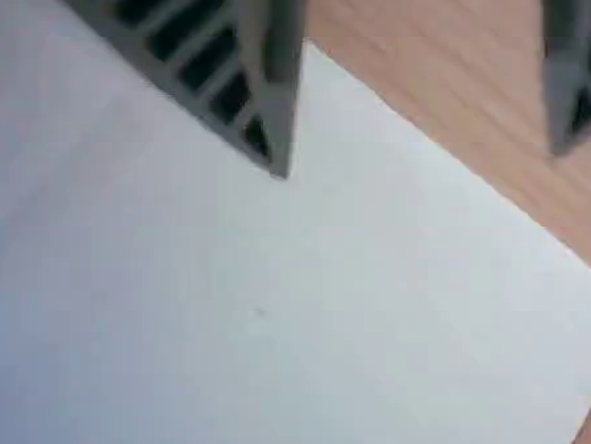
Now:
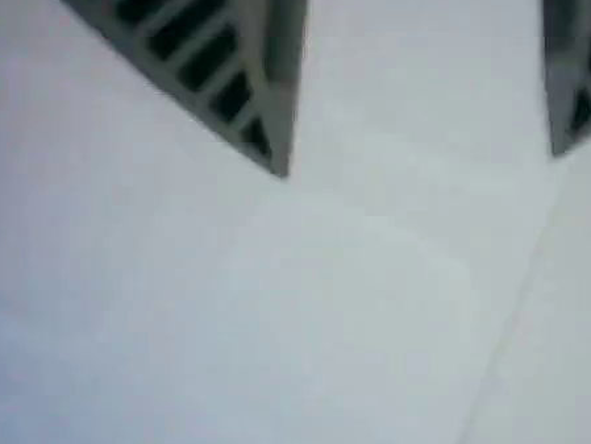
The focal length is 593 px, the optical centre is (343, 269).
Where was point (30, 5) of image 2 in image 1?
out of view
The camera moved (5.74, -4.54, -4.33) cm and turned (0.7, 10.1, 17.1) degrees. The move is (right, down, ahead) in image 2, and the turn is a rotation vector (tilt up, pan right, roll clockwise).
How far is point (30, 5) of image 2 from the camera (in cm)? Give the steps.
Same point in image 1: out of view, so can't triangulate
Estimated depth ≈ 27.0 cm
